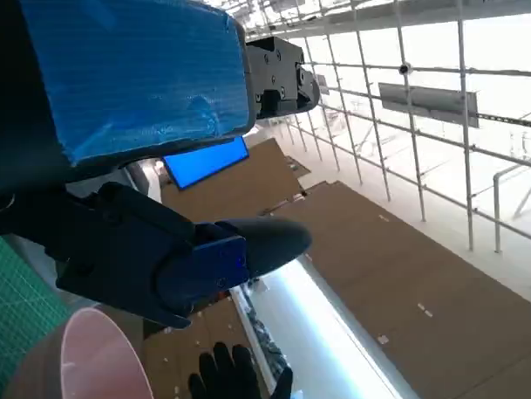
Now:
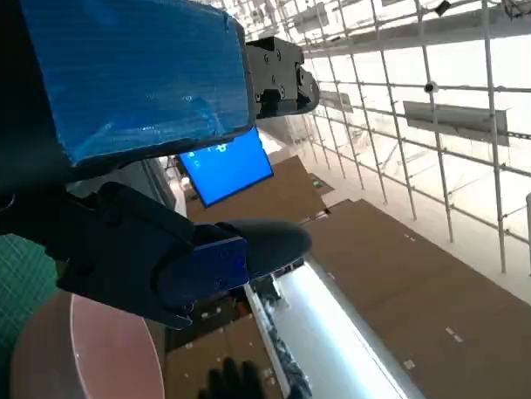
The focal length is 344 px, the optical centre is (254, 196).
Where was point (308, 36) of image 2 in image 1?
[284, 15]
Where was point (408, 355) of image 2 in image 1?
[382, 332]
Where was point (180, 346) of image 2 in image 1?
[158, 331]
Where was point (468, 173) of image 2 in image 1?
[438, 154]
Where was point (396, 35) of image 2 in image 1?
[372, 15]
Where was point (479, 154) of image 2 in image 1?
[451, 135]
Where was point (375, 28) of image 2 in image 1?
[351, 8]
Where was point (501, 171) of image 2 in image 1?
[471, 152]
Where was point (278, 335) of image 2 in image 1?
[257, 317]
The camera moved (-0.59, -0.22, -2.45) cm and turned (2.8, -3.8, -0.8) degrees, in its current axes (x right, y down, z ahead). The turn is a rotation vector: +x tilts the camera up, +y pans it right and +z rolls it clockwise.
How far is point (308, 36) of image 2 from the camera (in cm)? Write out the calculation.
Same point in image 1: (284, 15)
Lens distortion: small
Corrected for the turn = (284, 15) rotated by (-2.8, 3.8, 0.8) degrees = (309, 35)
Disparity in x = 309 − 308 = 1 px, too small to triangulate
Depth ≈ 447.7 cm
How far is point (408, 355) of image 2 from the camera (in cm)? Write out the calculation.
Same point in image 1: (382, 332)
Lens distortion: small
Corrected for the turn = (382, 332) rotated by (-2.8, 3.8, 0.8) degrees = (410, 358)
Disparity in y = 358 − 355 = 3 px, too small to triangulate
Depth ≈ 203.4 cm
